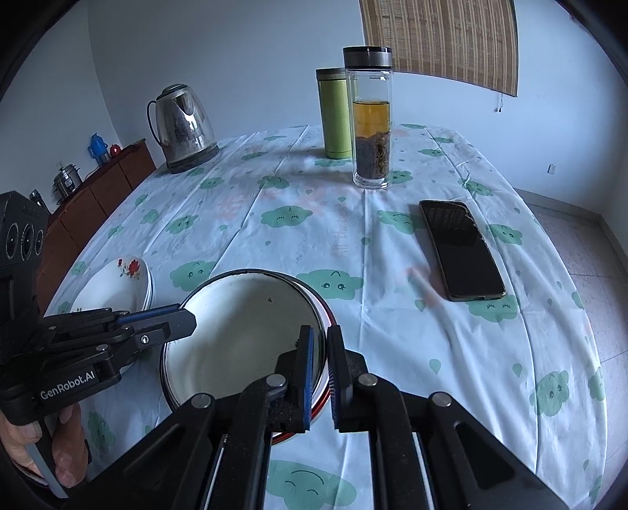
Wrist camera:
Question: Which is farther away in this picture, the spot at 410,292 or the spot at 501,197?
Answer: spot at 501,197

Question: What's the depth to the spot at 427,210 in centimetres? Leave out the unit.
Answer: 29.2

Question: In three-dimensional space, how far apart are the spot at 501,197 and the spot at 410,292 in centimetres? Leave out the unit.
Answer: 28.3

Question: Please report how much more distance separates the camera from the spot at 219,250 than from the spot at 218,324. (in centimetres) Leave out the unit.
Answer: 14.0

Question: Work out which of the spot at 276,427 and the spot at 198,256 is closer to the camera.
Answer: spot at 276,427

